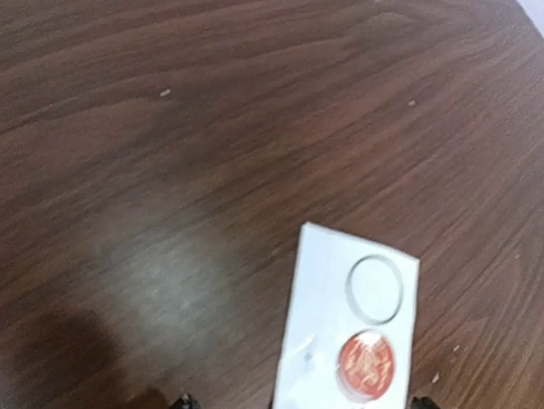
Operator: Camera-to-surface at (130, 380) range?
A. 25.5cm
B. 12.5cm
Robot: B. 12.5cm
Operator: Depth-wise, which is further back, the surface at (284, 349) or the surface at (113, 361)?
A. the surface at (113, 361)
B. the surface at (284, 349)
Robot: B. the surface at (284, 349)
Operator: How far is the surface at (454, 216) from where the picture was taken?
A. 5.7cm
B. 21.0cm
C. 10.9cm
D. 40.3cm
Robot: B. 21.0cm
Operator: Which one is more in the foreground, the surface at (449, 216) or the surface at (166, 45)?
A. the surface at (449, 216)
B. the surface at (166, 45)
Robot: B. the surface at (166, 45)
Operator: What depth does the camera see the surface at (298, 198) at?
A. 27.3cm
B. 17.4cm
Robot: B. 17.4cm
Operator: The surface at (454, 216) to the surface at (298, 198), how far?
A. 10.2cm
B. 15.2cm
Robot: A. 10.2cm
